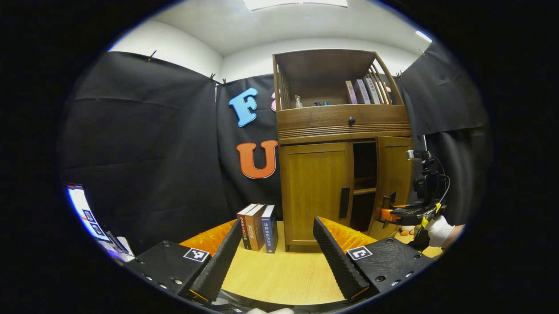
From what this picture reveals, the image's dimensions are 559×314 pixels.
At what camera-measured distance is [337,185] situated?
47.8 centimetres

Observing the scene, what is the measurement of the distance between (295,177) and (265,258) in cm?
47.3

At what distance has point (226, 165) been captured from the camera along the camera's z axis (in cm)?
103.8

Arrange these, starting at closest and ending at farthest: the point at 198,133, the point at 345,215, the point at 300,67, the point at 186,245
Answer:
the point at 186,245 < the point at 345,215 < the point at 300,67 < the point at 198,133

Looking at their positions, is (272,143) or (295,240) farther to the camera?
(272,143)

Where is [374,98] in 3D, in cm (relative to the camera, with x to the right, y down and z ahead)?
(52.0, -36.3, 58.9)

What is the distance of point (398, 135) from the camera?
39.5 centimetres

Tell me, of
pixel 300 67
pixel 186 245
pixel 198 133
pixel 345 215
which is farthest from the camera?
pixel 198 133

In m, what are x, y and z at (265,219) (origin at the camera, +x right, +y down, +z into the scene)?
(-0.057, 0.291, 0.532)

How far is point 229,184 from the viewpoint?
1.06m

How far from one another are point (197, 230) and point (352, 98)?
1329 mm

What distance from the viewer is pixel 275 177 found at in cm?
100.7

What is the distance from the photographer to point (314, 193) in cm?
49.8

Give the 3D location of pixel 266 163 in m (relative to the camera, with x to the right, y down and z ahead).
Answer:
(-0.096, 0.054, 1.016)

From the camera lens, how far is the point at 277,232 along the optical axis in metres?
0.67

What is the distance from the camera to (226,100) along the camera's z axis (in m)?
1.05

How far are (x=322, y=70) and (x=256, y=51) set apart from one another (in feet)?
4.24

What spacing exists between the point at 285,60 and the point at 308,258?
1.12 m

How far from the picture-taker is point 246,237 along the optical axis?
56.6cm

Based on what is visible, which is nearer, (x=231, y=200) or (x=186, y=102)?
(x=186, y=102)

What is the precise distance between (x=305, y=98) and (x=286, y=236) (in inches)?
36.02

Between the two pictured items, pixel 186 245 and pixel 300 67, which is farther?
pixel 300 67

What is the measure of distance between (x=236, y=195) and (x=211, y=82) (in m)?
1.10
